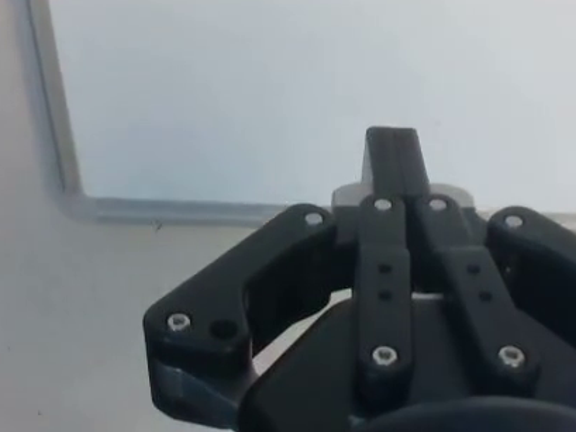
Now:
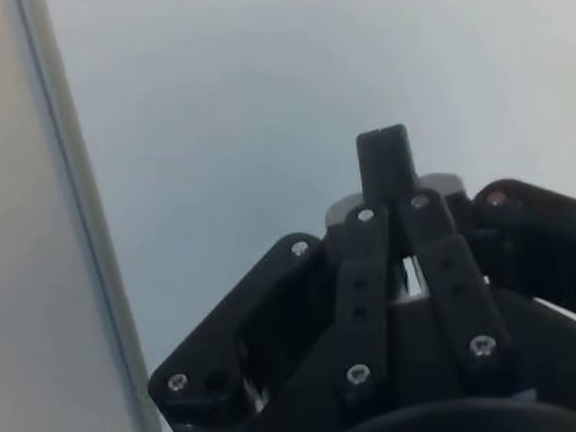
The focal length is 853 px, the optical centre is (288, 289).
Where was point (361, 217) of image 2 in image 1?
moved
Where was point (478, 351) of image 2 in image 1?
moved
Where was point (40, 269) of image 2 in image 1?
out of view
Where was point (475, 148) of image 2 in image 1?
out of view
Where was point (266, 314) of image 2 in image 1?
moved
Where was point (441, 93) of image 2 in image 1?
out of view
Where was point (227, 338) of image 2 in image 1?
moved
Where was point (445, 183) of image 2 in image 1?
moved
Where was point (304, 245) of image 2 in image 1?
moved
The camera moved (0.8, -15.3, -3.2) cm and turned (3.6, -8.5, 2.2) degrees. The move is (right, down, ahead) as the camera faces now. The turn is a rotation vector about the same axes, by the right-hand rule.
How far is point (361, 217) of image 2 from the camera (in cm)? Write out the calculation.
In image 1: it moved, so can't triangulate
Estimated depth ≈ 18.6 cm
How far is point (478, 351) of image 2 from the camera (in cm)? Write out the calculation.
In image 1: it moved, so can't triangulate
Estimated depth ≈ 13.3 cm
